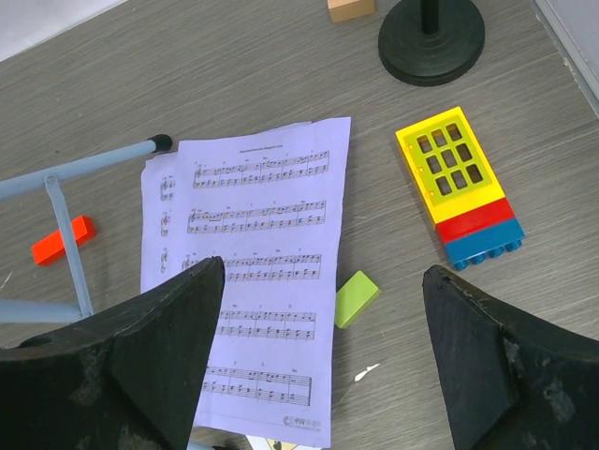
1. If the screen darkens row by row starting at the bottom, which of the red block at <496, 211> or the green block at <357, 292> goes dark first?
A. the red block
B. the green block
B. the green block
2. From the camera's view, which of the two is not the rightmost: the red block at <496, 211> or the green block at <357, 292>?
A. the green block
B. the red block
A. the green block
